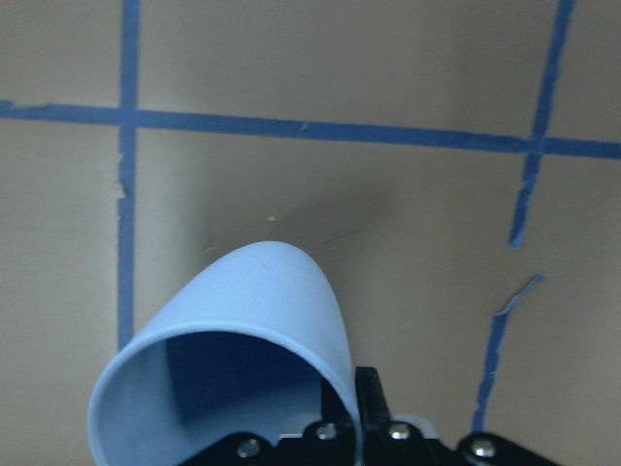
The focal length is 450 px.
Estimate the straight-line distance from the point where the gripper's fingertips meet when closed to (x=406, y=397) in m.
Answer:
0.163

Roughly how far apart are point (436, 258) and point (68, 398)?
256mm

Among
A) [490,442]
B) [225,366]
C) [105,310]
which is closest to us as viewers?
[490,442]

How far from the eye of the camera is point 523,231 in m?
0.282

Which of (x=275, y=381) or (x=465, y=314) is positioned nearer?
(x=275, y=381)

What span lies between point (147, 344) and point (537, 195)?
0.245 meters

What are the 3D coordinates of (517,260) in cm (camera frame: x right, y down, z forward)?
(13.0, 1.6, 28.7)

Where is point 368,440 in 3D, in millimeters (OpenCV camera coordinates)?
(14, 53, 117)

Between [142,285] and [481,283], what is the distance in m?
0.215

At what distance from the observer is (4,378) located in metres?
0.290

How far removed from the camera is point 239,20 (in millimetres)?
247

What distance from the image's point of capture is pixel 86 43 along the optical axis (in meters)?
0.247

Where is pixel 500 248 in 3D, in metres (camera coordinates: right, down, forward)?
(0.118, 0.008, 0.284)

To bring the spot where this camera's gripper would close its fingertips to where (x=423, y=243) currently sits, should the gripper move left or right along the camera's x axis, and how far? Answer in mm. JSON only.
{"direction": "right", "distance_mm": 57}

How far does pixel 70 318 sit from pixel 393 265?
206 mm

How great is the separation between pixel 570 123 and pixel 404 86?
4.05 inches

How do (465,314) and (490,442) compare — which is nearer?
(490,442)

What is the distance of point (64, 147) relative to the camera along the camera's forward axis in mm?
259

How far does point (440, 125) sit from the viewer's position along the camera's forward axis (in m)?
0.265

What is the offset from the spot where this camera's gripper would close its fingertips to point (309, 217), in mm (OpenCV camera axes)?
(-15, -68, 114)

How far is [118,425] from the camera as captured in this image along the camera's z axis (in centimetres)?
13.7

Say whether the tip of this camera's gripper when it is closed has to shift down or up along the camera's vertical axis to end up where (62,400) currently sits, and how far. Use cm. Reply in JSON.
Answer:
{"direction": "down", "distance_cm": 5.2}

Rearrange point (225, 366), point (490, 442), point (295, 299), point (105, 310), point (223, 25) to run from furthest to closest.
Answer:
point (105, 310)
point (223, 25)
point (225, 366)
point (295, 299)
point (490, 442)

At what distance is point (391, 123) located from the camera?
264mm

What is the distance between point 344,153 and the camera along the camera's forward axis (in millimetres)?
266

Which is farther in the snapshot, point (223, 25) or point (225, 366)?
point (223, 25)

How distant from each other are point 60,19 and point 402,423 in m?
0.264
